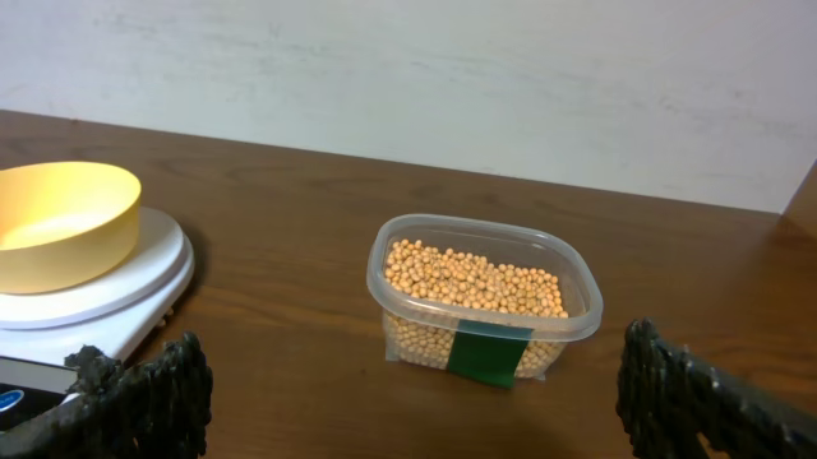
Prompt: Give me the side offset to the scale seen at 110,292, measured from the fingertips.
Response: left: 8 inches

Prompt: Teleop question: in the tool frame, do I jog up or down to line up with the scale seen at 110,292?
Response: down

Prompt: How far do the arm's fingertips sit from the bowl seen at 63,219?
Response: roughly 14 inches

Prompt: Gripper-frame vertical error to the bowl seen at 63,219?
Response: down: 2 inches

